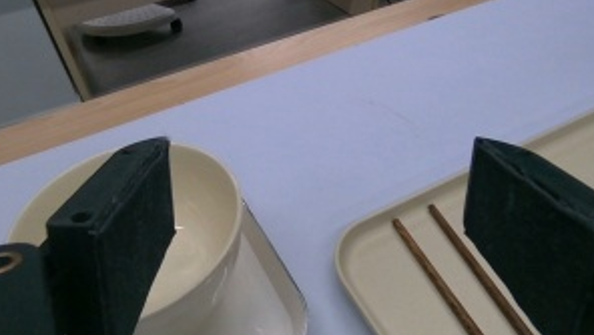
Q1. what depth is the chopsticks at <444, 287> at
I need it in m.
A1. I'd say 0.253 metres.

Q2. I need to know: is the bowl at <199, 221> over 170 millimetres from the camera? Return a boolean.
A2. true

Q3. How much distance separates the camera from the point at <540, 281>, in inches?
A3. It's about 3.2 inches away.

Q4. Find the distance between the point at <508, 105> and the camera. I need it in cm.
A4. I'd estimate 38.0 centimetres.

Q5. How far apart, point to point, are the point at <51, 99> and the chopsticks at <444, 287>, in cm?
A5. 137.7 centimetres or so.

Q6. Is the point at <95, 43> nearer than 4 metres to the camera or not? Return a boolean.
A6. true

